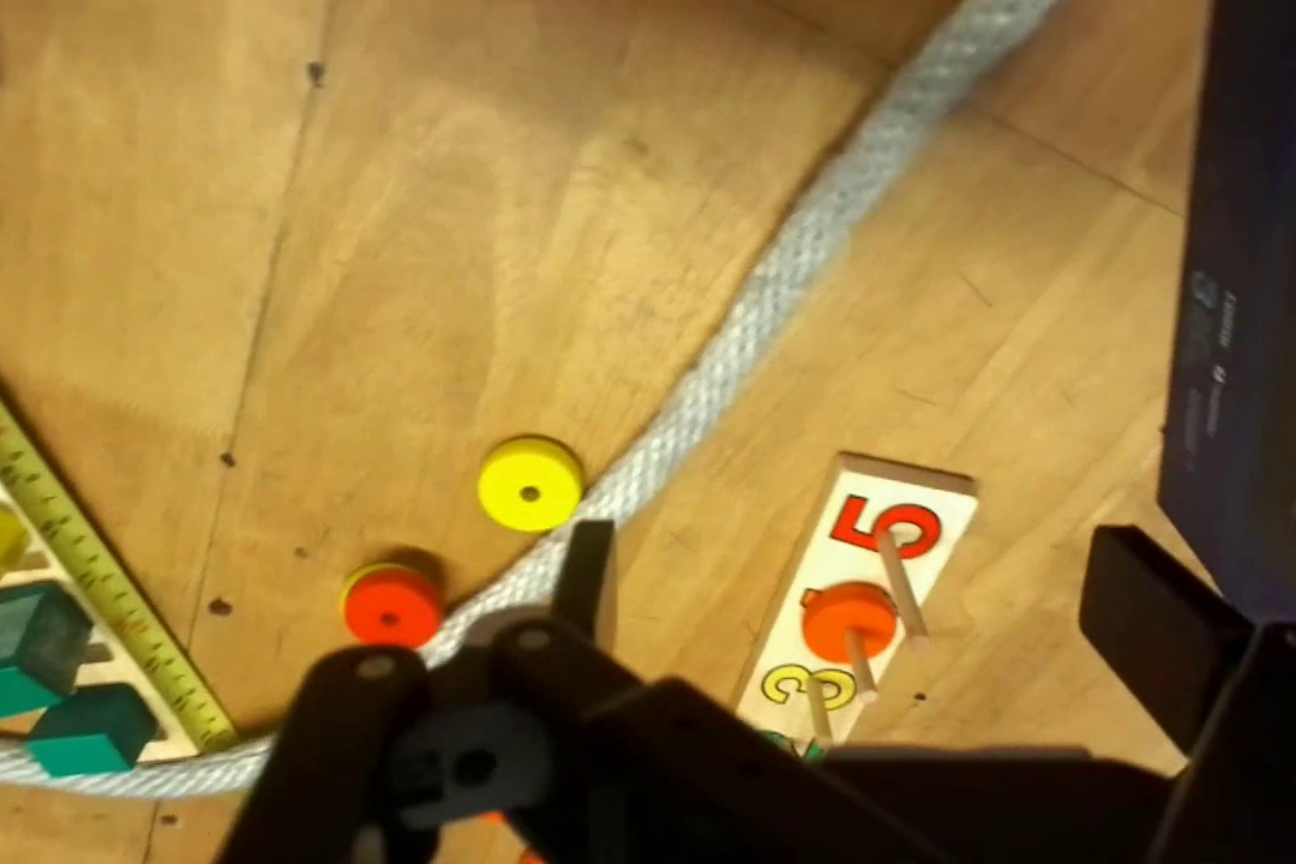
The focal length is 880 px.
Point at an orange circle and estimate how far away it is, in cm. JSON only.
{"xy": [394, 607], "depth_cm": 33.3}
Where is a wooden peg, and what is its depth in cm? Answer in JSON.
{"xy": [917, 637], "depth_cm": 33.0}
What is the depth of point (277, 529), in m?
0.337
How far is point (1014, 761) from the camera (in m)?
0.095
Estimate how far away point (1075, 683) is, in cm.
39.8
